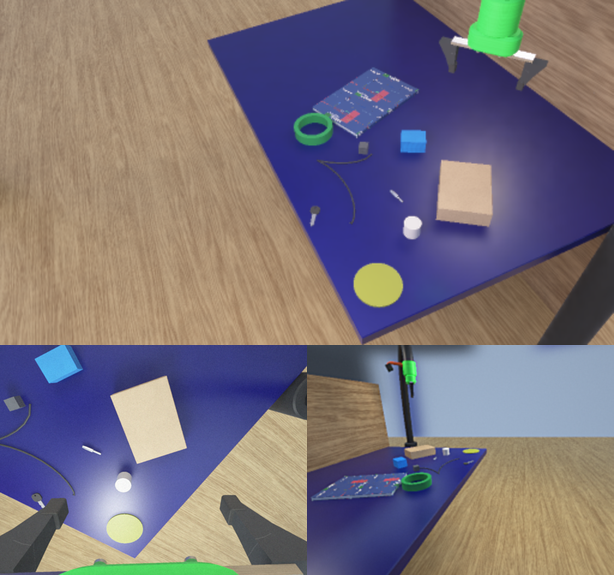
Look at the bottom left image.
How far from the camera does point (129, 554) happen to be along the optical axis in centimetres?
55.6

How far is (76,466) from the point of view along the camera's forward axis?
453 mm

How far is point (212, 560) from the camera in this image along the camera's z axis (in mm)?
1469

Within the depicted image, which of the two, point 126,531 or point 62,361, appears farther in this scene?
point 126,531

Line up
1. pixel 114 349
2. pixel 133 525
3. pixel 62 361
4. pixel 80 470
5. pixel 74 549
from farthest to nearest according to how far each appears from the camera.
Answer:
1. pixel 74 549
2. pixel 133 525
3. pixel 80 470
4. pixel 114 349
5. pixel 62 361

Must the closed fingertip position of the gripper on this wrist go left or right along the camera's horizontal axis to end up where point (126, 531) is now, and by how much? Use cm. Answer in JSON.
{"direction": "left", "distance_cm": 6.2}

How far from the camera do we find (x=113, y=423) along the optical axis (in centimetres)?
42.0

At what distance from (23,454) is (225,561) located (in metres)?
1.498

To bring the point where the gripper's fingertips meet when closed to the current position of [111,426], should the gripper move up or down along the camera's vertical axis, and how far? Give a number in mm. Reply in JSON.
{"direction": "up", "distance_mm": 97}

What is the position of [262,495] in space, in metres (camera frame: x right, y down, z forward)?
(0.672, 0.216, 1.272)

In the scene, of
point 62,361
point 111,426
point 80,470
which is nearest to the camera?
point 62,361

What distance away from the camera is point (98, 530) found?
522 mm

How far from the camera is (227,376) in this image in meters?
0.393

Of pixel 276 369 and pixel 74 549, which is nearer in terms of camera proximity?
pixel 276 369

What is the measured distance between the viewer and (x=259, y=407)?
1.370ft

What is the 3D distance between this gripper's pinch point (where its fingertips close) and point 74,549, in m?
1.470

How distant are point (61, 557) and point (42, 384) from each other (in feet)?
4.482

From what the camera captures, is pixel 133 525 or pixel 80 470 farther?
pixel 133 525

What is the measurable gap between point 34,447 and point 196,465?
13.69 inches

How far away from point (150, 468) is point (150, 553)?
114.4cm

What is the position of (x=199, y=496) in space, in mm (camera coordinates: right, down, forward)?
(282, 219, 1259)

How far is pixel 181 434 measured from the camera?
39.3cm

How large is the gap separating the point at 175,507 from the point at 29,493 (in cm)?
34.0

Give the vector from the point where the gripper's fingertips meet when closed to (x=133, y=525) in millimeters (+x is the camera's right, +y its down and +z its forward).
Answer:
(-43, 134, 375)

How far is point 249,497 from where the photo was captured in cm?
127.4

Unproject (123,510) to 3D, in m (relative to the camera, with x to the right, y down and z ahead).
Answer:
(-0.072, 0.122, 0.501)

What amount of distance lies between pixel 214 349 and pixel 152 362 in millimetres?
114
